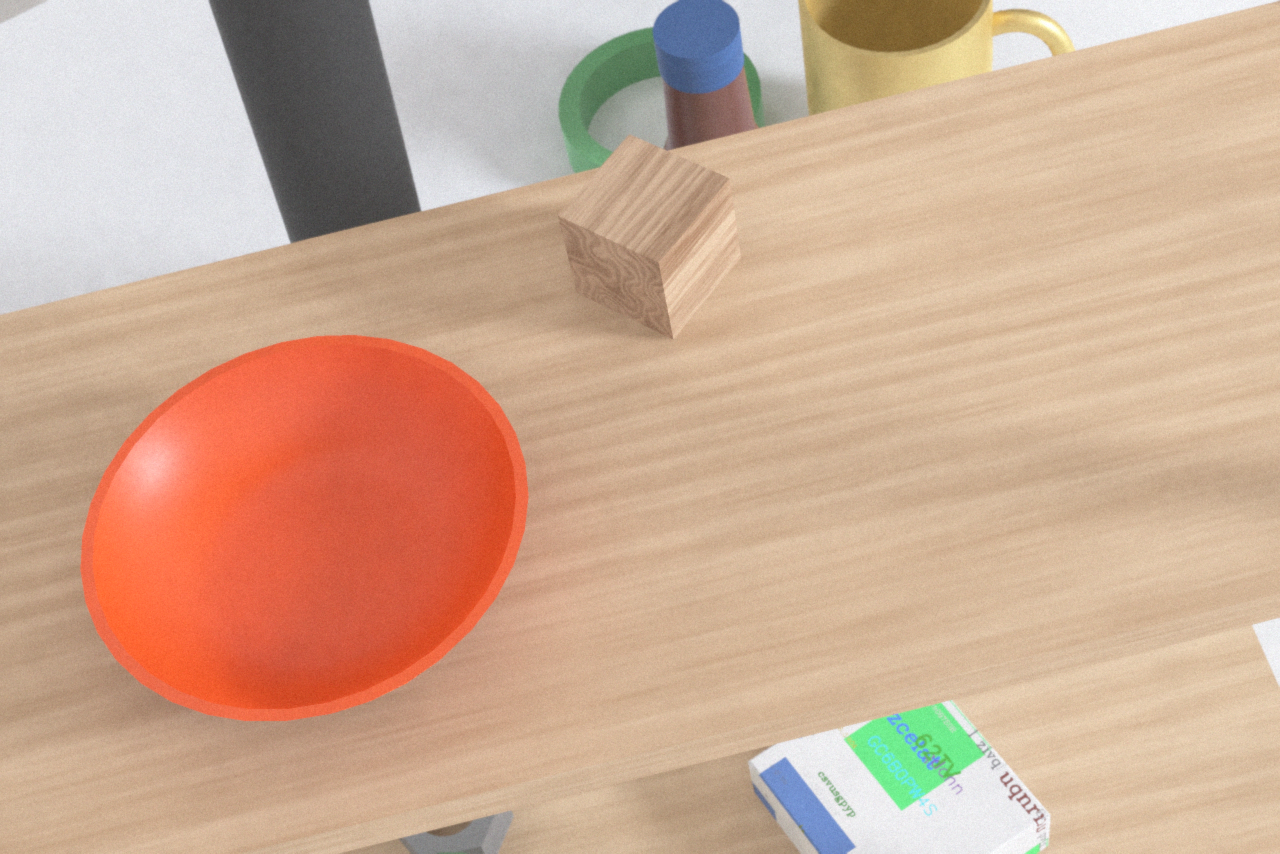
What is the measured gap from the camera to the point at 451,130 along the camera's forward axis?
1.038 metres

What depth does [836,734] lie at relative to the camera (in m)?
0.782

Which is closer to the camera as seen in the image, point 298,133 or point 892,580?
point 892,580

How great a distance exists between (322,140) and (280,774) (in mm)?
249

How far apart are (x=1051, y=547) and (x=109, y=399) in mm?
250

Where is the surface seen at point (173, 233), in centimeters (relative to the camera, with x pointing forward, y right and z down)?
(102.3, -22.4, -9.3)

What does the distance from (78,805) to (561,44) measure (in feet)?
2.084

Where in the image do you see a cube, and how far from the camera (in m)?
[651,235], 0.535 m

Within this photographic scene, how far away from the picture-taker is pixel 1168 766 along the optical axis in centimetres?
78.7

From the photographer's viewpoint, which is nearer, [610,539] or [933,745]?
[610,539]

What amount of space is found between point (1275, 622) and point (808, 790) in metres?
0.203

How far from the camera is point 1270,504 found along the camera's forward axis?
0.504m

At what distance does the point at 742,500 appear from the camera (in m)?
0.524

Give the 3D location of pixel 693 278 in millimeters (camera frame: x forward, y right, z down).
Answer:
(550, 14, -38)

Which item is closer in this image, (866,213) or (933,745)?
(866,213)

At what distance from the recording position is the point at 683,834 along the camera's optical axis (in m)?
0.797

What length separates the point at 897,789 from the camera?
766 mm

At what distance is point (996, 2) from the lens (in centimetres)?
104.0
